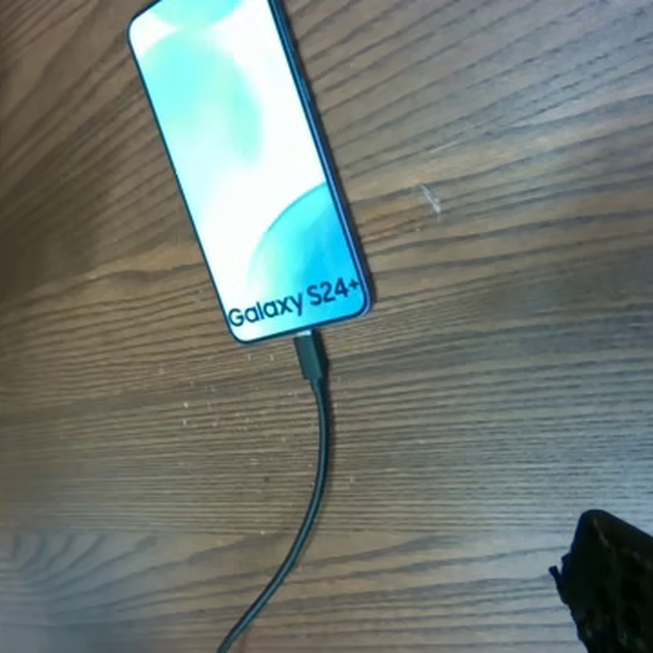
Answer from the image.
The range from the camera to the phone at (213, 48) is ten inches.
Judging by the wrist camera, the tool tip reaches alignment with the phone by moving up.
